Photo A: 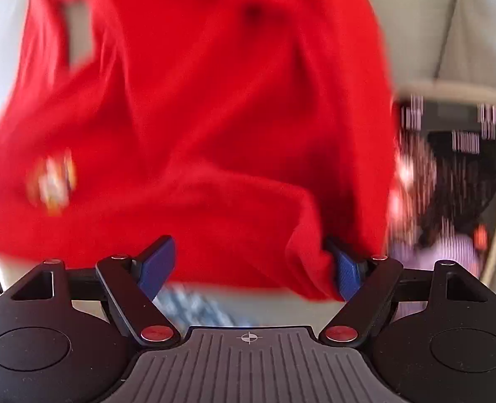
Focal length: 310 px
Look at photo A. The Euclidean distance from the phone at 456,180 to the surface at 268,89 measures 11.8cm.
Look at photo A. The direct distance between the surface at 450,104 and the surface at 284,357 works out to 16.0cm.
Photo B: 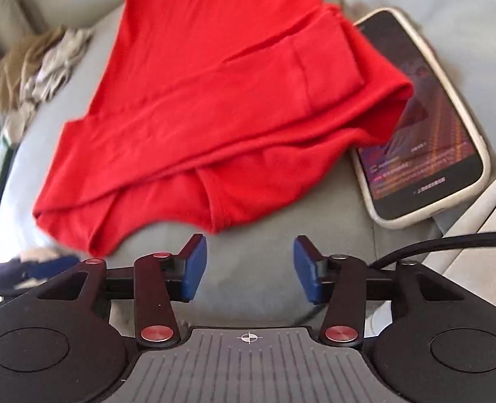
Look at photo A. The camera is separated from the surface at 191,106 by 18.9cm.
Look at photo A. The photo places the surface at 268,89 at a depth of 17.0cm.
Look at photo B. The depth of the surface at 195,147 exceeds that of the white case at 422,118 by 7.9cm.
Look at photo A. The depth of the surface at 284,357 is 5.5cm.
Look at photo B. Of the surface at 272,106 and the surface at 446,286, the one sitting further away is the surface at 272,106.
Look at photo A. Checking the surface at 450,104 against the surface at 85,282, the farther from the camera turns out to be the surface at 450,104.
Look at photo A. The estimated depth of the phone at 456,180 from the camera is 14.4cm.
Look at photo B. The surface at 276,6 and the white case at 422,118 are 22.2cm apart.
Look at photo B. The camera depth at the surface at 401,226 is 17.4cm.
